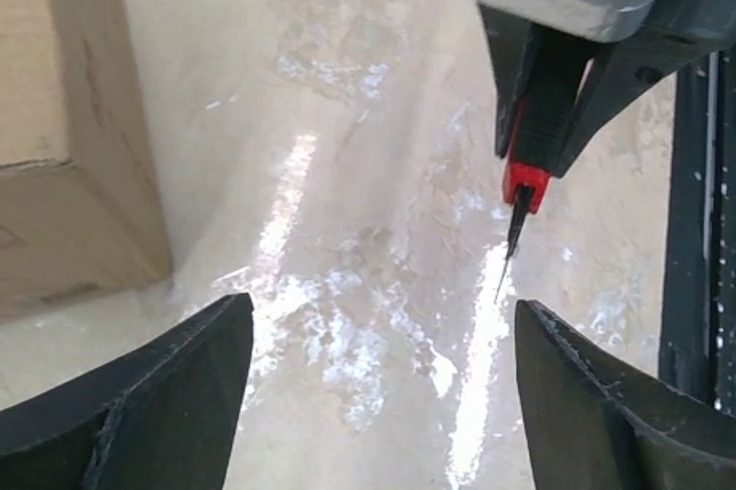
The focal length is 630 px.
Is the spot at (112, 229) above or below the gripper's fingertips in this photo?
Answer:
above
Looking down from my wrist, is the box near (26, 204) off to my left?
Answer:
yes
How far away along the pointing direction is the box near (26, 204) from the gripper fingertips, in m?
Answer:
0.064 metres
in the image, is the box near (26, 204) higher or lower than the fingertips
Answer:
higher
